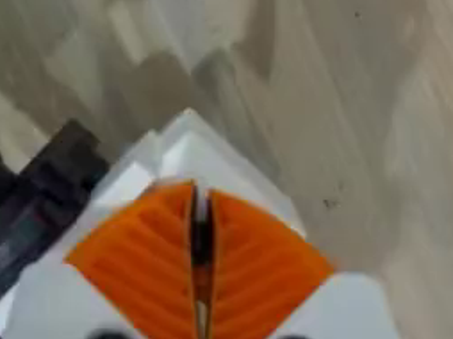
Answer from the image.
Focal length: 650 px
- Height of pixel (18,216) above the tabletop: 7in
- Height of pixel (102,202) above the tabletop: 7in
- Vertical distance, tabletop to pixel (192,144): 7in
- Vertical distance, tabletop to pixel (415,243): 0in
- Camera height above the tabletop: 14in
